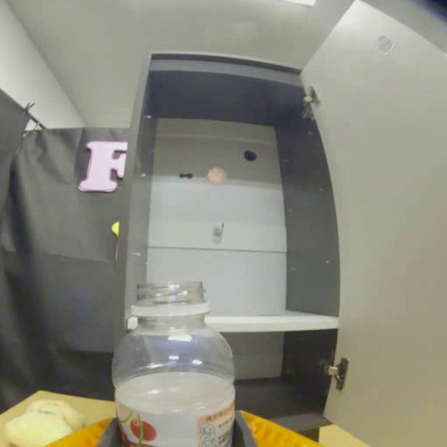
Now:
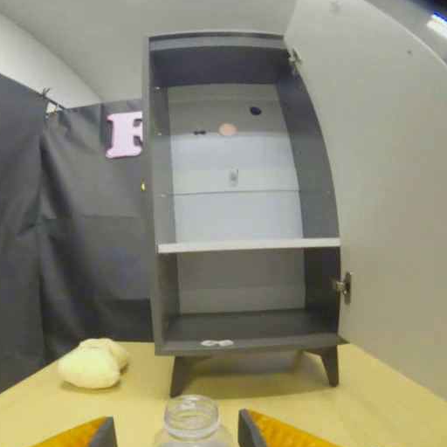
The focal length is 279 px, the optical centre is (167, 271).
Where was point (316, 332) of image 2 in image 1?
[298, 412]
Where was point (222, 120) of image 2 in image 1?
[212, 164]
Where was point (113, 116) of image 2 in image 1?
[92, 144]
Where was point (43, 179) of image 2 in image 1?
[7, 205]
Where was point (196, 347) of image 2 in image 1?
hidden
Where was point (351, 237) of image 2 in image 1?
[352, 315]
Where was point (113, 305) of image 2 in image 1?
[69, 354]
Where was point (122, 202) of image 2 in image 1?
[88, 244]
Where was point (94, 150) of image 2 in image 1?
[67, 180]
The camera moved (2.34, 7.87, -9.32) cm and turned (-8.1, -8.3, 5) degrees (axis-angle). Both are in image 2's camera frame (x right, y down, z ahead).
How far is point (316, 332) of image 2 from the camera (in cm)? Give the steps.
In image 1: (298, 412)
Lens distortion: too large to triangulate
Estimated depth ≈ 51.6 cm
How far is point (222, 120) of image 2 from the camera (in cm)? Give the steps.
In image 1: (212, 164)
Lens distortion: too large to triangulate
Estimated depth ≈ 76.2 cm
